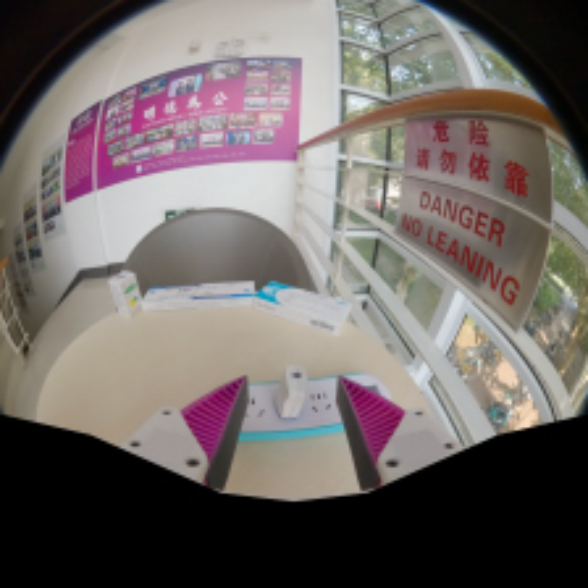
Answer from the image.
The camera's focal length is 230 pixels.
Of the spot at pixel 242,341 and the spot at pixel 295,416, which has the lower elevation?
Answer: the spot at pixel 242,341
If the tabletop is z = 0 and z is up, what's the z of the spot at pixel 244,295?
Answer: 0.7in
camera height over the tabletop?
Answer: 9.0in
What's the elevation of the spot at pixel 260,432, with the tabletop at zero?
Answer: 0.9in
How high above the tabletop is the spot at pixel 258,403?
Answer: 1.1in
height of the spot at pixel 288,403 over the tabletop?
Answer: 2.2in
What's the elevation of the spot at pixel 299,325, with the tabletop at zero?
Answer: 0.0in
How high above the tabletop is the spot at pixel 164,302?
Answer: 0.7in
